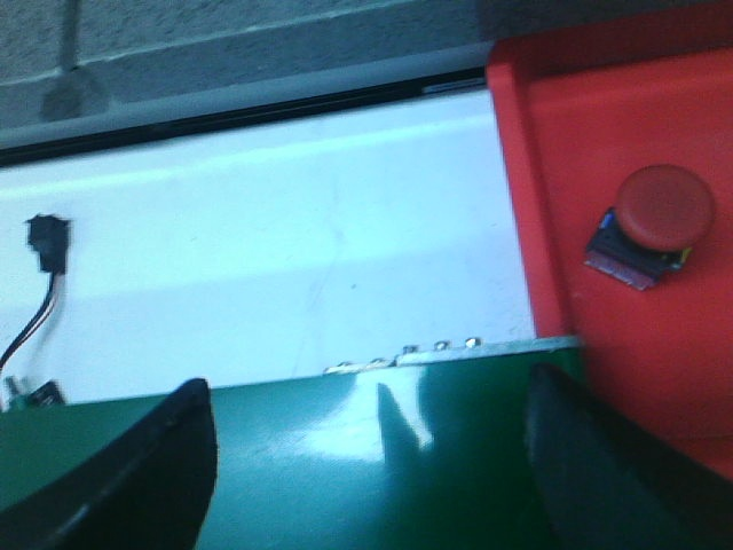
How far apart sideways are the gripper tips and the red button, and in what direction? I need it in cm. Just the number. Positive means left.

-12.3

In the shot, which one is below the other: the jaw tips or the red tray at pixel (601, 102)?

the jaw tips

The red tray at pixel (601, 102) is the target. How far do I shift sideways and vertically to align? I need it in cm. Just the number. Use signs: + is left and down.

(-13.4, -4.1)

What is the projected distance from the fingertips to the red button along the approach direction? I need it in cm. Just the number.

13.5

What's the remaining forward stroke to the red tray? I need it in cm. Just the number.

24.5

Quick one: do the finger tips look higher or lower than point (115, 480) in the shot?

higher

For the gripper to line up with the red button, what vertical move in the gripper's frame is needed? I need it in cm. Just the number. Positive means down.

-0.9

